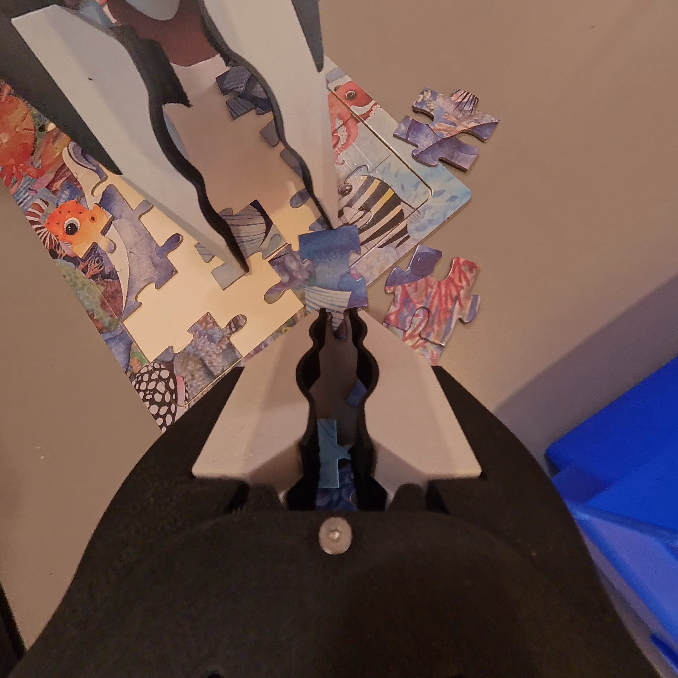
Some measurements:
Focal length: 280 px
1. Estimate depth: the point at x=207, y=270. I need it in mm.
~171 mm
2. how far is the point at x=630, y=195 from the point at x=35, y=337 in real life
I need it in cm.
~35.0 cm
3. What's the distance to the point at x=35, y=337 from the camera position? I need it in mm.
~183 mm
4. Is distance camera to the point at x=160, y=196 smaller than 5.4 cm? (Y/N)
N
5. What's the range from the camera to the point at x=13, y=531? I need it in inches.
~6.7 in
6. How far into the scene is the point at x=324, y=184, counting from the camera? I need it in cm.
~13.6 cm
